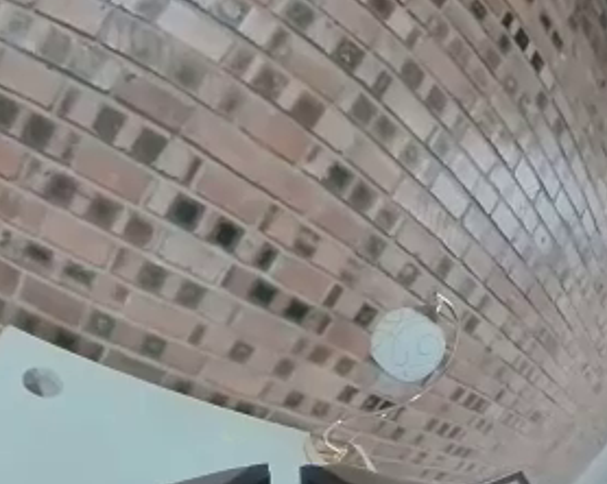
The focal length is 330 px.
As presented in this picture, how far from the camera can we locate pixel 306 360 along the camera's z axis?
65.1 cm

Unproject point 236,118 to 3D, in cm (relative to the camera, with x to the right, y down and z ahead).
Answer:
(-10.2, -19.6, 50.6)

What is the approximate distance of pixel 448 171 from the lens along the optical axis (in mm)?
659

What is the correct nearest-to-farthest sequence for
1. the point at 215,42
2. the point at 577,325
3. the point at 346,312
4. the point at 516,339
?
the point at 215,42 → the point at 346,312 → the point at 516,339 → the point at 577,325

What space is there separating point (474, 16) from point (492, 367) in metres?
0.92

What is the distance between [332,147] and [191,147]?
9.23 inches

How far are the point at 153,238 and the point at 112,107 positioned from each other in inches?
8.35

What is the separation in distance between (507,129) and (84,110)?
0.83m

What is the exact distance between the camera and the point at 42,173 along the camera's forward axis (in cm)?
42.1

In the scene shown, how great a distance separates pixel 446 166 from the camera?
655 millimetres

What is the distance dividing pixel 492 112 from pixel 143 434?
0.90m

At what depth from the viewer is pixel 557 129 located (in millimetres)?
754

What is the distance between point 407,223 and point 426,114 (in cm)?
21.5

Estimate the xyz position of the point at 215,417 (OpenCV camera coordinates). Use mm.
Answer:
(-160, 316, 527)

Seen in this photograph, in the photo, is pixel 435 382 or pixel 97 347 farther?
pixel 435 382

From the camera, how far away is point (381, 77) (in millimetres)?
567

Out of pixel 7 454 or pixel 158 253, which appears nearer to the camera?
pixel 7 454

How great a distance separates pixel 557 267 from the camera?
0.88m

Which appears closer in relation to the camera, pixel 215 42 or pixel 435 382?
pixel 215 42

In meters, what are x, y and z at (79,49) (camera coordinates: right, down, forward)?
(-0.321, -0.300, 0.404)

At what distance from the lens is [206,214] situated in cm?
52.2

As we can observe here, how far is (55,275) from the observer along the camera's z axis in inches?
17.93

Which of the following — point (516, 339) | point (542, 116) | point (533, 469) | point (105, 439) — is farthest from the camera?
point (533, 469)
